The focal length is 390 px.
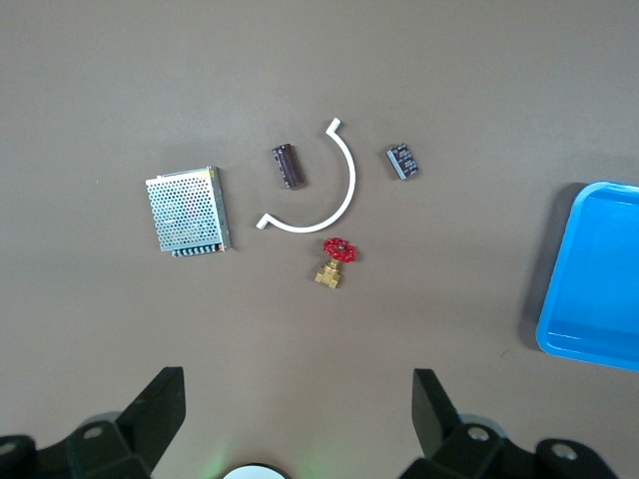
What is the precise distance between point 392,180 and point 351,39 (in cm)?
20.9

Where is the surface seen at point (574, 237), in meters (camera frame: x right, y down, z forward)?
(0.377, -0.010, 0.575)

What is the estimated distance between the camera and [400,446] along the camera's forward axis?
0.657 m

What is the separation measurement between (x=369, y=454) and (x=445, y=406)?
62.8 cm

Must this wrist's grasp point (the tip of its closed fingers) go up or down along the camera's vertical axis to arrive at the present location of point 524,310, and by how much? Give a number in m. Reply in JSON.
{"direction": "down", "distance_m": 0.043}

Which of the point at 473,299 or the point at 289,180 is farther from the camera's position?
the point at 473,299

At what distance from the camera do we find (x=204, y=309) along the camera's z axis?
638 millimetres

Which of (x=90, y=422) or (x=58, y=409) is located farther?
(x=58, y=409)

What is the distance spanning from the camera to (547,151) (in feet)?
1.833

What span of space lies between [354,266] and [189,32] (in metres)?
0.428

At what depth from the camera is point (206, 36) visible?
56.3 cm

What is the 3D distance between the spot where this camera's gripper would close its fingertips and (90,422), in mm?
80

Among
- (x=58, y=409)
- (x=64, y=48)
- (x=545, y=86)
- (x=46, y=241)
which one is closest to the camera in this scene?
(x=545, y=86)

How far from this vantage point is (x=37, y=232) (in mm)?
634

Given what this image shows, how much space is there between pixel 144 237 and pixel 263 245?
19.5 centimetres

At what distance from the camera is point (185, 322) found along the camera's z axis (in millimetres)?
644

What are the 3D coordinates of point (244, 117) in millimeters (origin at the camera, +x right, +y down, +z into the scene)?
(-118, -190, 579)

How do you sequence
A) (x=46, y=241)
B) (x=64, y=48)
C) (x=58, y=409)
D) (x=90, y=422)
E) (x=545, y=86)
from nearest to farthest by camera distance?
1. (x=90, y=422)
2. (x=545, y=86)
3. (x=64, y=48)
4. (x=46, y=241)
5. (x=58, y=409)

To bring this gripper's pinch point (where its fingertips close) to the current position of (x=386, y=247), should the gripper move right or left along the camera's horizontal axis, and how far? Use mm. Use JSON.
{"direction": "right", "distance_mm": 109}

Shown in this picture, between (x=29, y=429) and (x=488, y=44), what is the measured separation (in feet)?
3.276

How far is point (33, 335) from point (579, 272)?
35.64 inches

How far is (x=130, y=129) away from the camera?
594 mm

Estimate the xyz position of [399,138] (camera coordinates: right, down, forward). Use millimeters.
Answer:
(114, -156, 569)

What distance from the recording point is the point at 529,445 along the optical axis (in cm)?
63.8

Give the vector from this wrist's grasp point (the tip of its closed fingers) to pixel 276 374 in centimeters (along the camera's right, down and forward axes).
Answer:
(-6.8, 15.8, 48.5)

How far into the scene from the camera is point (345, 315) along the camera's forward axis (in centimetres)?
62.3
